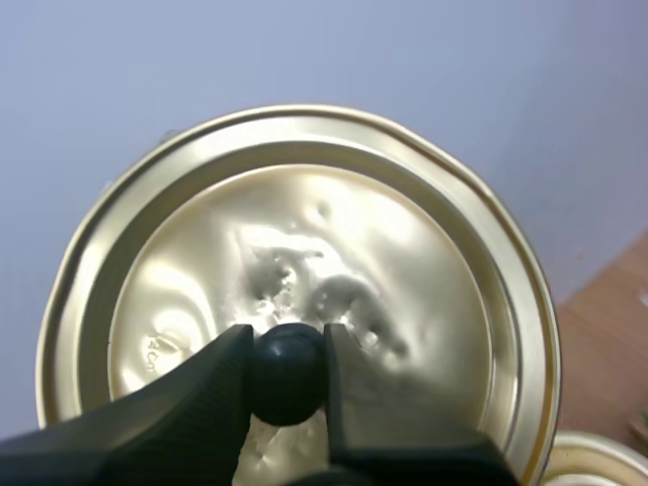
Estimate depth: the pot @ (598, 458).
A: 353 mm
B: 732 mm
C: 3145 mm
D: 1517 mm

A: 353 mm

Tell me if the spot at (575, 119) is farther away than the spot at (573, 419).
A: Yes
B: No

B: No

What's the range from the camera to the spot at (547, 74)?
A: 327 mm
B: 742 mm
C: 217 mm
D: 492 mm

A: 327 mm

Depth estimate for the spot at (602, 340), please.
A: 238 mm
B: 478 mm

B: 478 mm

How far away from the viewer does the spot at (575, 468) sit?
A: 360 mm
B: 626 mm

A: 360 mm

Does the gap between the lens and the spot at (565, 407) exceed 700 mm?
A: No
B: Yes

A: No

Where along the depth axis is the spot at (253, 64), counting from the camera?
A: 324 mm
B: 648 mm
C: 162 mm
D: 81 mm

A: 324 mm

